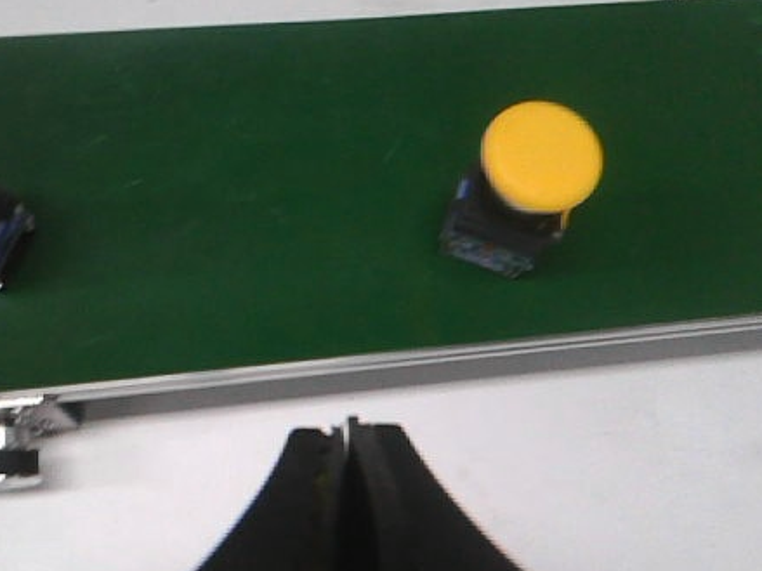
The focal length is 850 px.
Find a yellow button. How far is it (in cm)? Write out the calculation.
Pixel: (542, 153)
Edge pixels: (481, 157), (603, 157)
Size in the image = 603 - 481 = 122 px
True size ≈ 3.7 cm
Depth = focal length · true size / size in the image = 850 · 3.7 / 122 = 25.8 cm
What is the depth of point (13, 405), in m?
0.305
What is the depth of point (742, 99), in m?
0.367
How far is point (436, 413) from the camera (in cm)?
38.7
